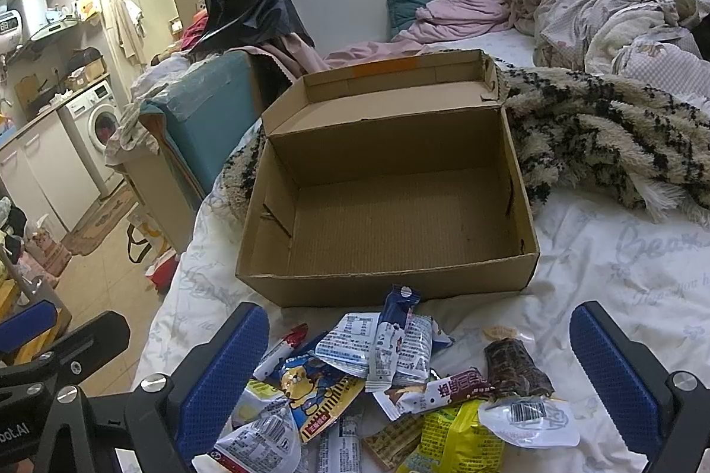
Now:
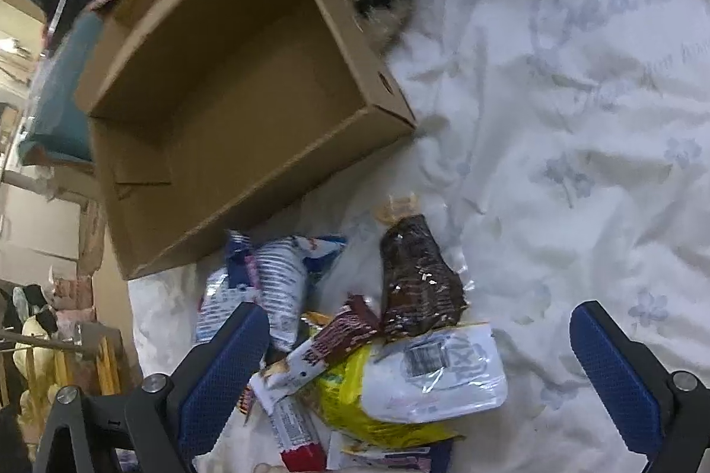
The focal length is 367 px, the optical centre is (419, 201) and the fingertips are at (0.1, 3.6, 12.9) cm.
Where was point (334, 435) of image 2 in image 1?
out of view
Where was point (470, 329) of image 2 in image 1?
[557, 402]
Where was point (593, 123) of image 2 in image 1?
[642, 311]
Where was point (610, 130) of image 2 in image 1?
[651, 316]
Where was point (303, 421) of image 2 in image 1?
[360, 461]
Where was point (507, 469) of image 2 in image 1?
out of view
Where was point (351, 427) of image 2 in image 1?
[445, 455]
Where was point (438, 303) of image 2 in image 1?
[539, 382]
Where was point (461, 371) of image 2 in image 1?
[552, 422]
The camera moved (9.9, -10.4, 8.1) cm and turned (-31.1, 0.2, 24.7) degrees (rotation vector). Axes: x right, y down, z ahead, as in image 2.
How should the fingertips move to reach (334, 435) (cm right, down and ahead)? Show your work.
Same point in image 1: out of view, so can't triangulate
Depth by eye ≈ 21.7 cm
Right of the camera ≈ -6.1 cm
Down from the camera ≈ 16.7 cm
Offset = (right, down, depth) - fingertips = (-6.1, 16.7, 21.7) - (0.1, 3.6, 12.9) = (-6.2, 13.1, 8.8) cm
Between the fingers? no
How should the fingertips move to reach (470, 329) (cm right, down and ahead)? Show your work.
Same point in image 1: (557, 402)
Lens distortion: too large to triangulate
Depth by eye ≈ 17.4 cm
Right of the camera ≈ 2.5 cm
Down from the camera ≈ 6.4 cm
Offset = (right, down, depth) - fingertips = (2.5, 6.4, 17.4) - (0.1, 3.6, 12.9) = (2.4, 2.8, 4.5) cm
Between the fingers? no
